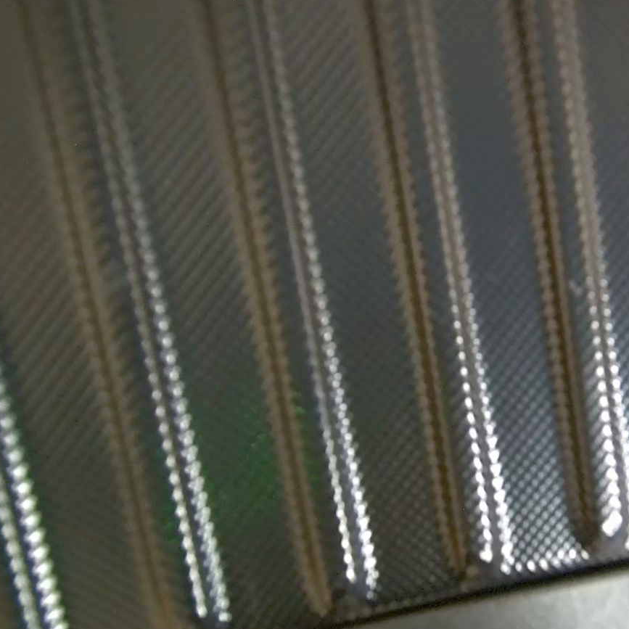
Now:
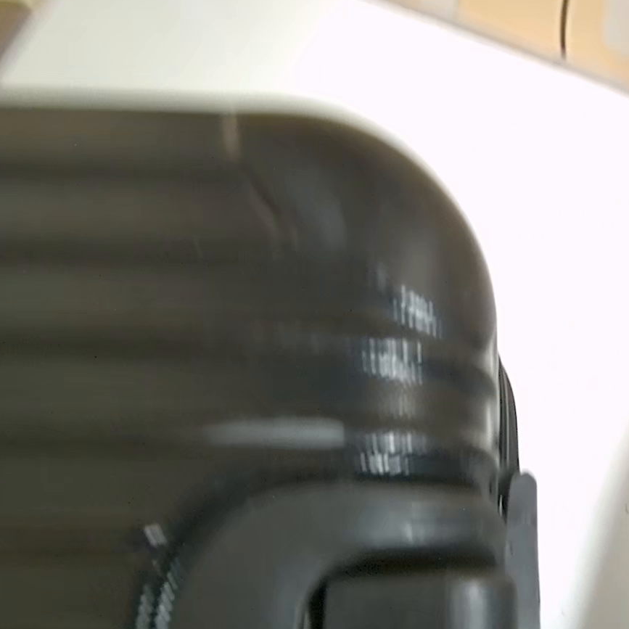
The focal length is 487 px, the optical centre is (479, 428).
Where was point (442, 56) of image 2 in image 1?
out of view
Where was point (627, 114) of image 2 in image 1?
out of view
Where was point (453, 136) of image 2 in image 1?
out of view
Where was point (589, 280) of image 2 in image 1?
out of view
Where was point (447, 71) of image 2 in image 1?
out of view
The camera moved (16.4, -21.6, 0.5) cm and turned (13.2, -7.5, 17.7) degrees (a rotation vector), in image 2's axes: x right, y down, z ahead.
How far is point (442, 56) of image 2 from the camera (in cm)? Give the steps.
In image 1: out of view, so can't triangulate
Depth by eye ≈ 38.5 cm
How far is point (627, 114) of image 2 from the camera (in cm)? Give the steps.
In image 1: out of view, so can't triangulate
Depth by eye ≈ 38.0 cm
